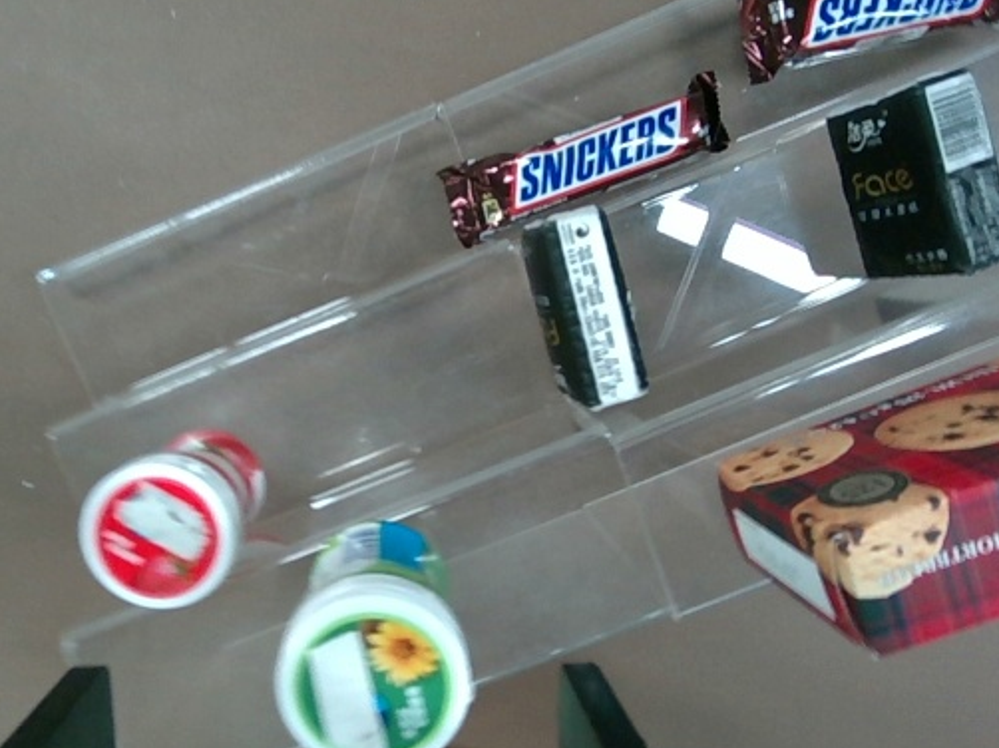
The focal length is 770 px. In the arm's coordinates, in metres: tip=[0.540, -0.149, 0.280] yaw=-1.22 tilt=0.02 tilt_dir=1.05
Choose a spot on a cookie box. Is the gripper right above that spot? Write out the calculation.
Cookie box: pixel (876, 512)
Where the gripper would land: (378, 443)
Gap right in the image ≈ 0.145 m
Gap up in the image ≈ 0.015 m, after correcting for the viewing angle (in raw pixels, the point is below the landing spot)
Image right, in the arm's axes = (cos(yaw), sin(yaw)) = (cos(-1.22), sin(-1.22)) = (0.344, -0.939)
Image up, in the arm's axes = (-sin(yaw), cos(yaw)) = (0.939, 0.344)
Move = gap right * image right + gap up * image up = 0.145 * (0.344, -0.939) + 0.015 * (0.939, 0.344) = (0.064, -0.131) m
Goal = tip + move = (0.540, -0.149) + (0.064, -0.131) = (0.604, -0.280) m
Distance to move = sqrt(0.064^2 + (-0.131)^2) = 0.146 m
Lined up (within 0.02 m)? 0.146 >= 0.02, so no
